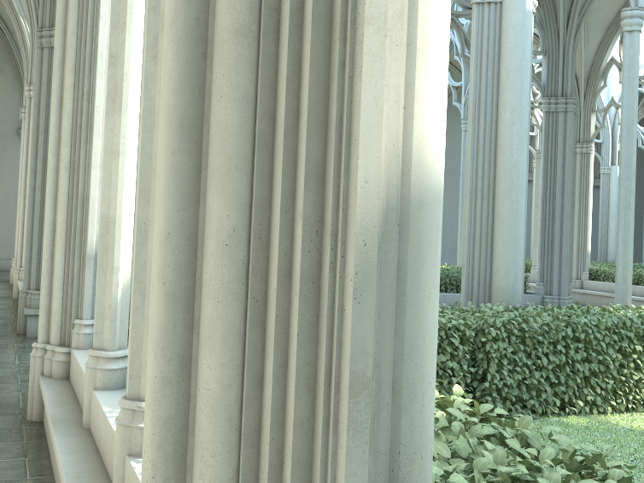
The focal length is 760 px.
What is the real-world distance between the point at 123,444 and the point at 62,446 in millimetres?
1014

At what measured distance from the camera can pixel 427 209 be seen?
66.3 inches

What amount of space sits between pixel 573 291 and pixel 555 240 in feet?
20.7

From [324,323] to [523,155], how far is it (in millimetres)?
6112

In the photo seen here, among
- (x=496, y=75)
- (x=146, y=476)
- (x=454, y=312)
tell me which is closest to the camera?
(x=146, y=476)

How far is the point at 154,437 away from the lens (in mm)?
1564

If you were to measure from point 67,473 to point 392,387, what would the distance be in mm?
2469

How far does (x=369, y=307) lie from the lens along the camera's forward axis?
140cm

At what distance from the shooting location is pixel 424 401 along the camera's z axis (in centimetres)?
171

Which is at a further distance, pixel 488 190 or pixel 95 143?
pixel 488 190

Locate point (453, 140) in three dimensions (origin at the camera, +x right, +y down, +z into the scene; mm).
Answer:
(4782, -3671, 27343)

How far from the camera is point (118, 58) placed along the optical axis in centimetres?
434

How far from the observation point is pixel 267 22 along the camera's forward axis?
1.49 metres

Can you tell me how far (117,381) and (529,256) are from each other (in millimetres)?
26041

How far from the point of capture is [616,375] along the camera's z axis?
21.7ft

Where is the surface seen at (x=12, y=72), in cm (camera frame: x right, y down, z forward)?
(-890, -487, 2152)

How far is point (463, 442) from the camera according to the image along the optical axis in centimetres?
246

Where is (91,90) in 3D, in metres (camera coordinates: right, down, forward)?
(-1.73, -1.14, 5.64)

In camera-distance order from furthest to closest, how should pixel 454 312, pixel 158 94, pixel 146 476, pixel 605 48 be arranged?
pixel 605 48 → pixel 454 312 → pixel 158 94 → pixel 146 476

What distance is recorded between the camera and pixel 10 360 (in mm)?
8166

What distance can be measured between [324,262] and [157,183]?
414mm

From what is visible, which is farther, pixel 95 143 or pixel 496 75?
pixel 496 75

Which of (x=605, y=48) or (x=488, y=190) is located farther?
(x=605, y=48)
